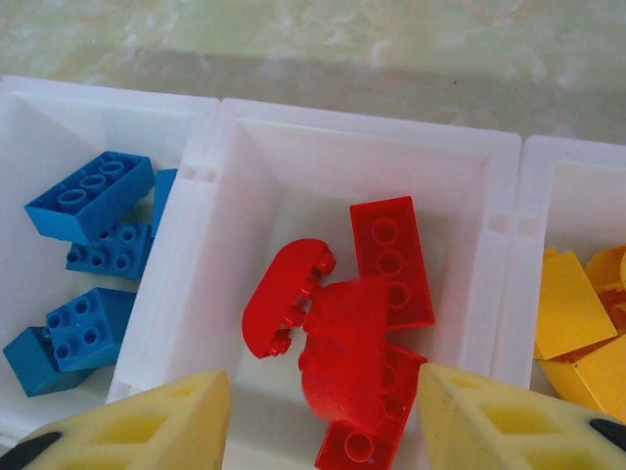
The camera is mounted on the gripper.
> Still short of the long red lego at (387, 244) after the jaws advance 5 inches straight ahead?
No.
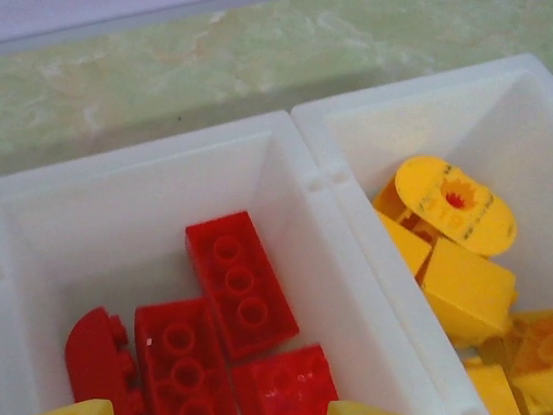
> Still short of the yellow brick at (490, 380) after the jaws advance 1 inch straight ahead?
Yes.
